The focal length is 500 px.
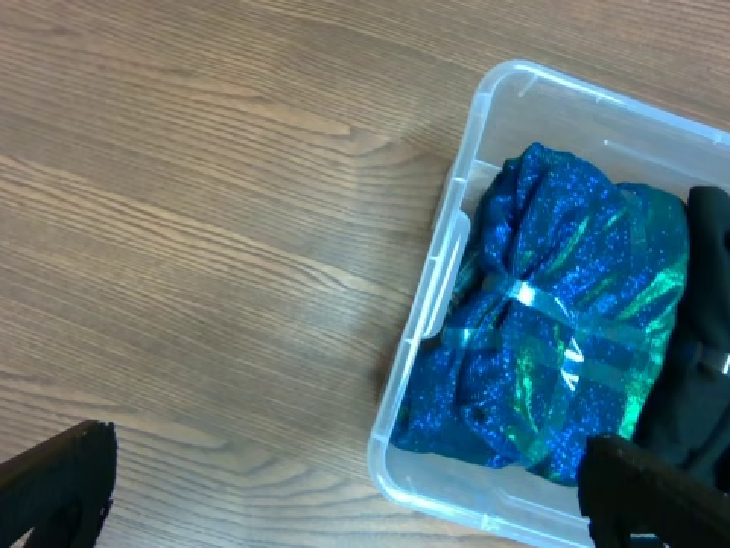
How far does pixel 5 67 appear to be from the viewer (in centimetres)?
41.1

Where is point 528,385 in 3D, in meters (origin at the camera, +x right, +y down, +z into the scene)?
(0.101, 0.069, 0.308)

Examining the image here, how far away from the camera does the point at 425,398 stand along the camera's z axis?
31.9 cm

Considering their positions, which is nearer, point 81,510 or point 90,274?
point 81,510

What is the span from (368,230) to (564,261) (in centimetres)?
16.7

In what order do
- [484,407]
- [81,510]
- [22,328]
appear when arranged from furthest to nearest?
[22,328] > [484,407] > [81,510]

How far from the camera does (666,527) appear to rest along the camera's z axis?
0.072m

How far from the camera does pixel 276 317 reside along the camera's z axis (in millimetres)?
409

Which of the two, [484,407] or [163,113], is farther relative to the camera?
[163,113]

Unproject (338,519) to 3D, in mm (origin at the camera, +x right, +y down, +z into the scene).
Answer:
(-22, 199, 397)

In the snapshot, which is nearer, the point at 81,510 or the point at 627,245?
the point at 81,510

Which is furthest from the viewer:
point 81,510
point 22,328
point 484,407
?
point 22,328

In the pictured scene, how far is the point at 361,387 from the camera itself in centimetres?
41.0

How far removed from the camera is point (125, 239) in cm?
40.5

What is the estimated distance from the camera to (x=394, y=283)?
1.385 feet

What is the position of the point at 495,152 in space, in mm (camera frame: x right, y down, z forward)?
(110, -102, 420)

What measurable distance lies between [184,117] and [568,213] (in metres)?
0.317

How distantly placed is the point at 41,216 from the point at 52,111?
0.091 meters

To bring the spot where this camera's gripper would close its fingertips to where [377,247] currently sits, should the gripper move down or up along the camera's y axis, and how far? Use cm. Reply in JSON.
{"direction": "up", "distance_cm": 5.7}

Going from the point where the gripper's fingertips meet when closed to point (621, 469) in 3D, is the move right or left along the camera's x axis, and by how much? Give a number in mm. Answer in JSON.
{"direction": "right", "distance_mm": 46}

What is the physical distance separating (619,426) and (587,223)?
5.26 inches

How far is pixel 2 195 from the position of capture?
0.399 meters

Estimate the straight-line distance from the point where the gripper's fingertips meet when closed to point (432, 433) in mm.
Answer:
239

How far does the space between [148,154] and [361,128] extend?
184 millimetres

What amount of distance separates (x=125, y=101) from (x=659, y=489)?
0.462m

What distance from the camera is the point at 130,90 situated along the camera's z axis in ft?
1.374

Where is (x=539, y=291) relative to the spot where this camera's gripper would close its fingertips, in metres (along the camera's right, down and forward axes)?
(0.113, -0.023, 0.219)
